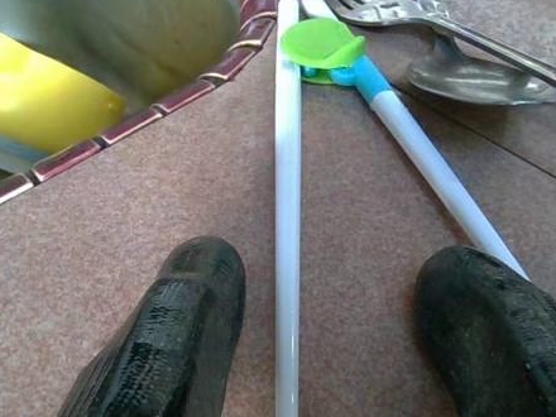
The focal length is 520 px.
Query: depth of the spot at x=471, y=278
Result: 88 mm
Query: At which pixel can you see a green clip, and how far away, in millimetres?
Result: x=321, y=44, 151 mm
Query: So which is further, the spot at x=239, y=416 or the spot at x=456, y=142?
Result: the spot at x=456, y=142
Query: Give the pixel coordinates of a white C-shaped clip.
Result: white C-shaped clip not found
